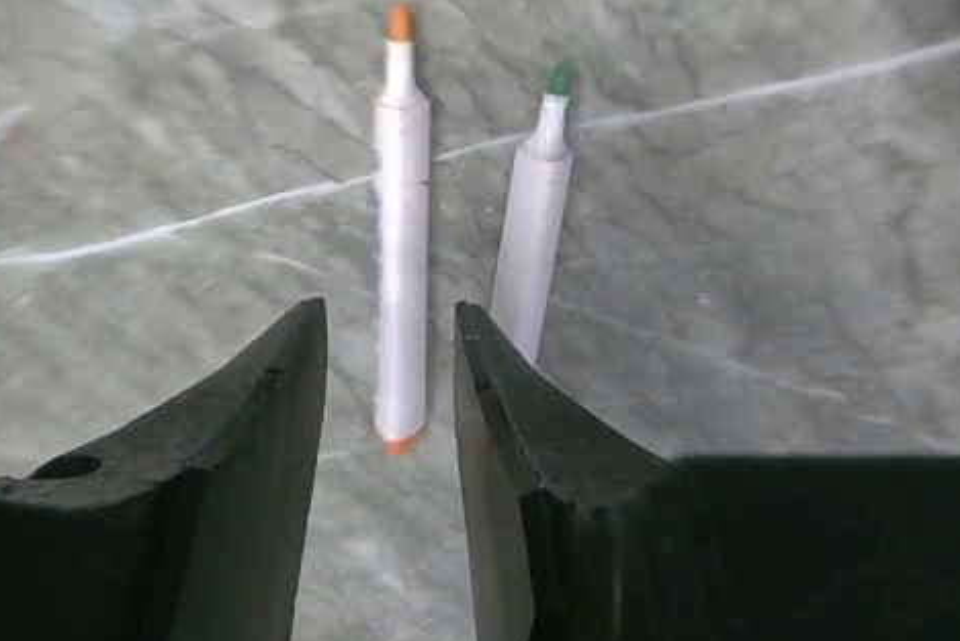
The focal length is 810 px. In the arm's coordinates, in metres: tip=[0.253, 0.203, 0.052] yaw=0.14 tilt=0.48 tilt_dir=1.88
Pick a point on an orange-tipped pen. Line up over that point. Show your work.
Orange-tipped pen: pixel (402, 19)
Where the gripper would land: (409, 228)
Error right in the picture ≈ -0.001 m
Error up in the picture ≈ 0.048 m
Picture right, in the arm's axes = (cos(yaw), sin(yaw)) = (cos(0.14), sin(0.14)) = (0.990, 0.140)
Picture up, in the arm's axes = (-sin(yaw), cos(yaw)) = (-0.140, 0.990)
Move = error right · picture right + error up · picture up = -0.001 · (0.990, 0.140) + 0.048 · (-0.140, 0.990) = (-0.008, 0.047) m
Goal = tip + move = (0.253, 0.203) + (-0.008, 0.047) = (0.245, 0.250) m
Length of the move = √((-0.008)² + 0.047²) = 0.048 m
Lined up before the move (within 0.02 m)? 0.048 ≥ 0.02, so no
